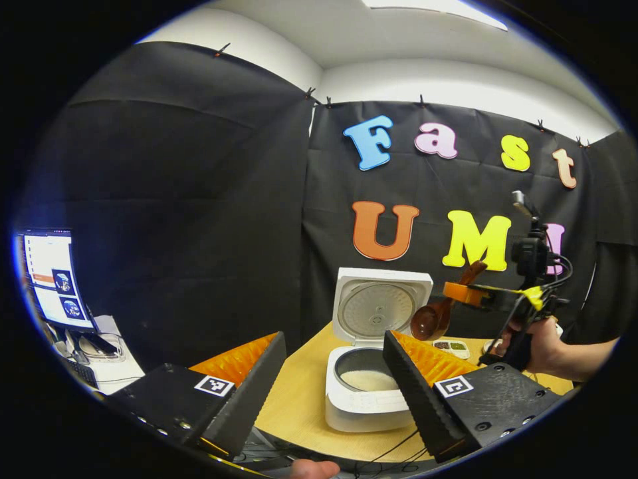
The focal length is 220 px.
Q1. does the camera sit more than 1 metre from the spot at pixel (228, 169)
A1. no

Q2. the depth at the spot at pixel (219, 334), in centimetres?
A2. It's 74.5 centimetres away.

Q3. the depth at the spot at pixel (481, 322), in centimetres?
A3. 70.3 centimetres.

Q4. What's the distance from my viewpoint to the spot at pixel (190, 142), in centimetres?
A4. Roughly 58.9 centimetres from the viewpoint.

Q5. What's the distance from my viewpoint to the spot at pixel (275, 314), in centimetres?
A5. Around 95.3 centimetres.

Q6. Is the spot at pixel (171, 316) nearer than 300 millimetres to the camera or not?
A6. no

